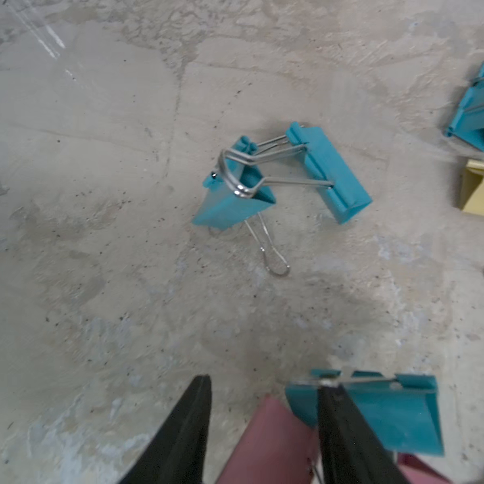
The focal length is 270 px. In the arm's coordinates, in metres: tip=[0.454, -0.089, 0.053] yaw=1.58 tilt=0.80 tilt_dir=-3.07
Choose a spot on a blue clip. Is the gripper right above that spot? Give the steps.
Blue clip: at (345, 197)
Spot straight below the gripper: (272, 374)
Gap right in the picture ≈ 0.036 m
Gap up in the picture ≈ 0.071 m
Picture right, in the arm's axes = (cos(yaw), sin(yaw)) = (cos(1.58), sin(1.58)) = (-0.009, 1.000)
Picture up, in the arm's axes = (-sin(yaw), cos(yaw)) = (-1.000, -0.009)
Move = gap right × picture right + gap up × picture up = 0.036 × (-0.009, 1.000) + 0.071 × (-1.000, -0.009) = (-0.071, 0.035) m
Goal = tip + move = (0.454, -0.089) + (-0.071, 0.035) = (0.383, -0.054) m
Length of the move = √((-0.071)² + 0.035²) = 0.079 m
Lined up (within 0.02 m)? 0.079 ≥ 0.02, so no
